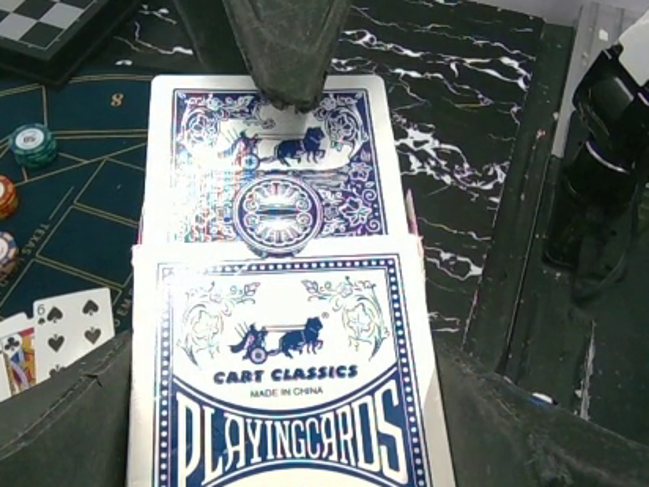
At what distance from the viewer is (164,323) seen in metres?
0.131

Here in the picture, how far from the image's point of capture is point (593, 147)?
0.541 meters

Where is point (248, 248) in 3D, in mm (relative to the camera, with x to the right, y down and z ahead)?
(-18, 1, 144)

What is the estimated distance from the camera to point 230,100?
0.546ft

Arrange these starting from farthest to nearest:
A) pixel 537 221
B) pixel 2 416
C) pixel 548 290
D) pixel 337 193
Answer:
pixel 537 221
pixel 548 290
pixel 337 193
pixel 2 416

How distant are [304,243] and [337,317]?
0.068ft

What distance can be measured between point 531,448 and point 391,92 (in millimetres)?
618

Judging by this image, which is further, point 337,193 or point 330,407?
point 337,193

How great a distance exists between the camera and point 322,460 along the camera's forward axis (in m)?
0.118

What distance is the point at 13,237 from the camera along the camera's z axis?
0.539m

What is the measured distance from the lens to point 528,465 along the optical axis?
0.288 feet

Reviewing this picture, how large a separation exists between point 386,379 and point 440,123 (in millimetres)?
555

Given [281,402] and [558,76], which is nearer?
[281,402]

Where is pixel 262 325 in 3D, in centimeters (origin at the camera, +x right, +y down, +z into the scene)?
(-1.4, 1.8, 13.3)

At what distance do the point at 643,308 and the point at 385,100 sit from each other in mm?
460

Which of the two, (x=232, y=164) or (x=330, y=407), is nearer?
(x=330, y=407)

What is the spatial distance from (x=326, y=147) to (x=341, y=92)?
1.9 centimetres

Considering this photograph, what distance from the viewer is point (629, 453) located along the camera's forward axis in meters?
0.082

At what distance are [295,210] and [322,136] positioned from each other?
0.024m

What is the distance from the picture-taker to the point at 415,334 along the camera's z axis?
0.134 metres

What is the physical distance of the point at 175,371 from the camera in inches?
4.95

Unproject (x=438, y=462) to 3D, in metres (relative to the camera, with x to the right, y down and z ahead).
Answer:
(0.022, 0.043, 0.120)

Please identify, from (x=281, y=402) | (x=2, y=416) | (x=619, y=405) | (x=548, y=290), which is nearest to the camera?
(x=2, y=416)
